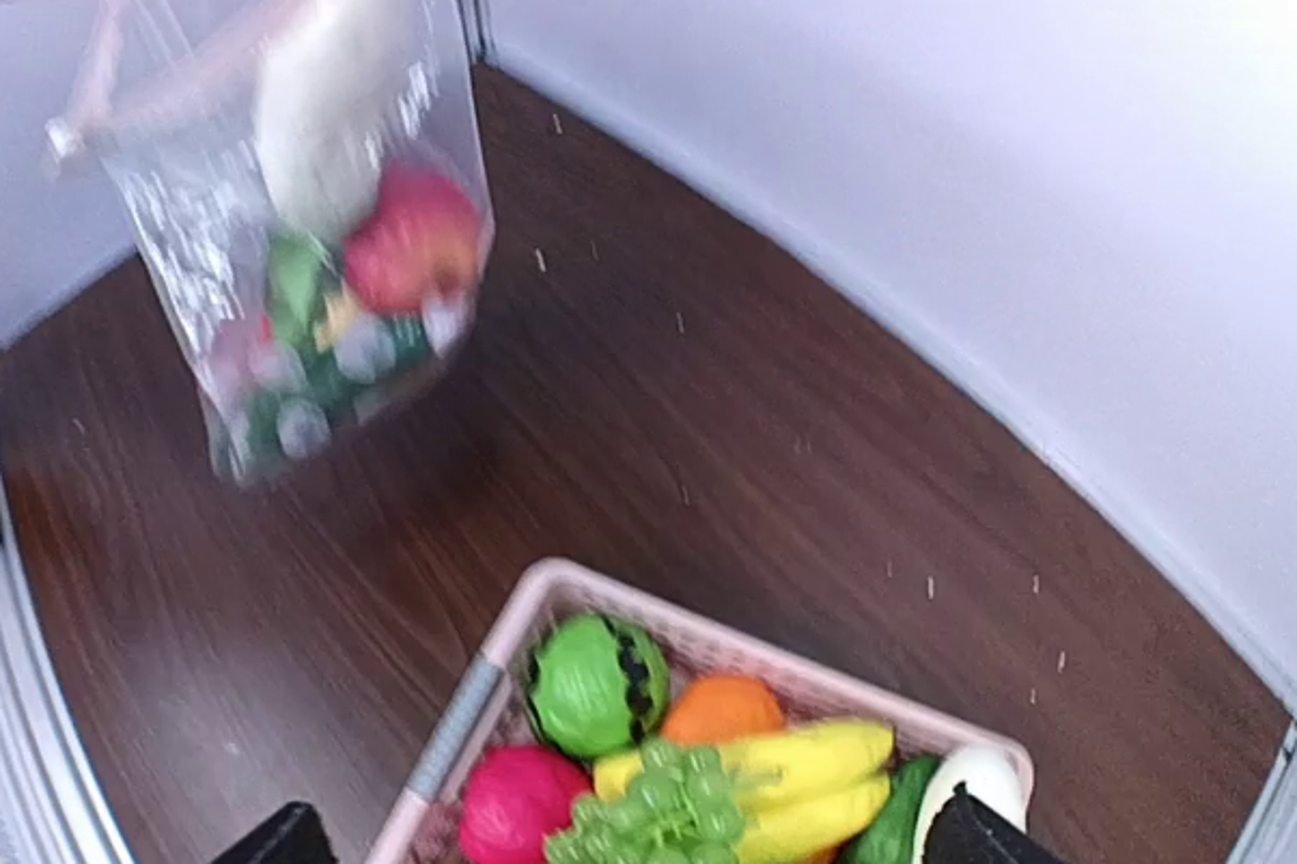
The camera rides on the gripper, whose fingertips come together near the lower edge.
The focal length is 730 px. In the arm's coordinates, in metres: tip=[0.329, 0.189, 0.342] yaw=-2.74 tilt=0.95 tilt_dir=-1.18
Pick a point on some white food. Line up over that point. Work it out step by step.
White food: pixel (979, 768)
Where the gripper would land: (625, 853)
Gap right in the picture ~ 0.171 m
Gap up in the picture ~ 0.025 m
Picture right, in the arm's axes = (cos(yaw), sin(yaw)) = (cos(-2.74), sin(-2.74)) = (-0.920, -0.391)
Picture up, in the arm's axes = (-sin(yaw), cos(yaw)) = (0.391, -0.920)
Move = gap right * picture right + gap up * picture up = 0.171 * (-0.920, -0.391) + 0.025 * (0.391, -0.920) = (-0.148, -0.090) m
Target = tip + move = (0.329, 0.189) + (-0.148, -0.090) = (0.181, 0.099) m
Distance to move = sqrt((-0.148)**2 + (-0.090)**2) = 0.173 m
Lined up before the move (within 0.02 m)? 0.173 >= 0.02, so no
